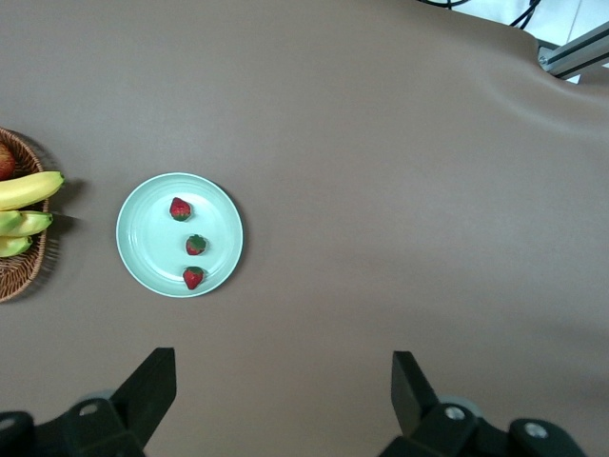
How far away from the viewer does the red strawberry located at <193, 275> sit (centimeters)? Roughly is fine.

It's 58 cm away.

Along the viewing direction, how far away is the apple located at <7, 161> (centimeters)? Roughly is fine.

I'd estimate 54 cm.

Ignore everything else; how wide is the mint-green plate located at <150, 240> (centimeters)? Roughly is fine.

Around 20 cm across.

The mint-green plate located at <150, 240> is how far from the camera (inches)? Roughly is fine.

I'd say 24 in.

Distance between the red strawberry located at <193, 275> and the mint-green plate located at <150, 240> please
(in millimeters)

Estimated: 96 mm.

